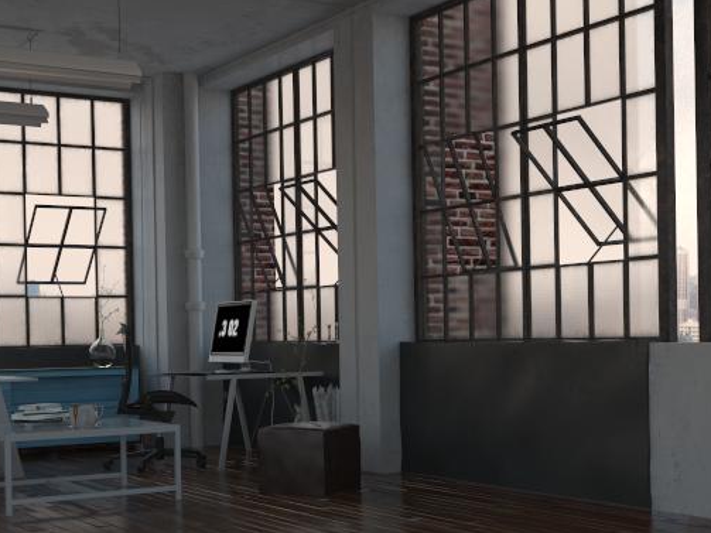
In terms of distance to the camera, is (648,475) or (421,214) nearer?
(648,475)

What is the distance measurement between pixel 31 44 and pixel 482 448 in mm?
4979

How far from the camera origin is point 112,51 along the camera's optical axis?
1043 cm

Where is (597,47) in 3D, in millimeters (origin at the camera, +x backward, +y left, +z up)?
(-7148, -1381, 1252)

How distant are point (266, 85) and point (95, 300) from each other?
256 centimetres

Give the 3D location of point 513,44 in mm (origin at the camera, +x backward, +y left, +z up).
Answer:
(-7849, -989, 1381)

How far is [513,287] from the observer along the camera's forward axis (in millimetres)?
7807

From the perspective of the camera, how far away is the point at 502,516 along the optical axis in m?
6.38

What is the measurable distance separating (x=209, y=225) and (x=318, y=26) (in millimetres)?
2598

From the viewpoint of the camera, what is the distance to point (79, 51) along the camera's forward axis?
34.2 ft

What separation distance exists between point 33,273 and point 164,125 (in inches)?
73.1

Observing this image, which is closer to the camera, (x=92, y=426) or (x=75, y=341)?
(x=92, y=426)

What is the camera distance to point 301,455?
7556 millimetres

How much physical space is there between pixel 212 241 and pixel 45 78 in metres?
3.54

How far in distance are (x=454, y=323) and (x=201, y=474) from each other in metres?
2.11

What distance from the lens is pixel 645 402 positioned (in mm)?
6495

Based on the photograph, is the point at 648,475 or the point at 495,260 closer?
the point at 648,475

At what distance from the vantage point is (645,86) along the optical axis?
267 inches

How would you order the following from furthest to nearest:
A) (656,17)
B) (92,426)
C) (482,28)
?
(482,28) > (92,426) > (656,17)

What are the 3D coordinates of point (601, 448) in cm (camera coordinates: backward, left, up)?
(-679, -136, -101)

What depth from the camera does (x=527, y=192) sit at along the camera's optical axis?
7.68m

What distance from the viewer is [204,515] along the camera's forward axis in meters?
6.79

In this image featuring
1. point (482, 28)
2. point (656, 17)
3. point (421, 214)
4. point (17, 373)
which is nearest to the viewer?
point (656, 17)
